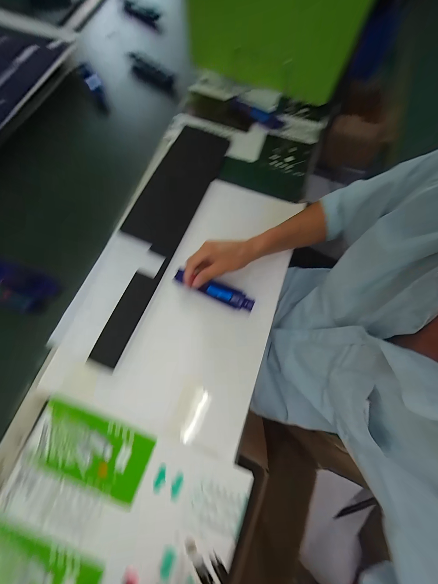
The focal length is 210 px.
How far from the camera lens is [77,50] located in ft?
2.40

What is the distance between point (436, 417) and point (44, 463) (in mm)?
521

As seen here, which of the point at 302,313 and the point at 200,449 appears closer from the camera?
the point at 200,449

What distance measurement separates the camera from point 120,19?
0.71m

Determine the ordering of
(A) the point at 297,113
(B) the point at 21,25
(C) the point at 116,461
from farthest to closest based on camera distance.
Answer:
(B) the point at 21,25 > (A) the point at 297,113 > (C) the point at 116,461

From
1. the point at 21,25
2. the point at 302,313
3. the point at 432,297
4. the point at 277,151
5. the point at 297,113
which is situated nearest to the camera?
the point at 432,297

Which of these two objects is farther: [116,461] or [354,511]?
[354,511]

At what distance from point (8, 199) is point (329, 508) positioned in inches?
50.68

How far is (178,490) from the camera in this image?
340 mm

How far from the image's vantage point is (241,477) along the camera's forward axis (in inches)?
13.49

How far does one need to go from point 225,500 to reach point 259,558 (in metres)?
0.49

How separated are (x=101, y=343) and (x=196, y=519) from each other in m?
0.36

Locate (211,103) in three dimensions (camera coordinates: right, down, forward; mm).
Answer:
(-22, -544, 613)

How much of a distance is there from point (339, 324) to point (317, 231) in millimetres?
177

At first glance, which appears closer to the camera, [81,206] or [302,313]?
[302,313]

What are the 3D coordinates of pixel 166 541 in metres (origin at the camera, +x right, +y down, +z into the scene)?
(-0.080, 0.385, 0.327)

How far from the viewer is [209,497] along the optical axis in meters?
0.34

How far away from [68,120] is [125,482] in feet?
2.92

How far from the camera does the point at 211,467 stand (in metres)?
0.35

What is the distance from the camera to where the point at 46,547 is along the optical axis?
32.1cm

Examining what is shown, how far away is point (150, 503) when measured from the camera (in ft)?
1.11

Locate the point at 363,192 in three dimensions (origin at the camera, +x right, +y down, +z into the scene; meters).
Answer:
(0.234, -0.161, 0.345)

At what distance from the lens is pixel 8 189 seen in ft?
1.74
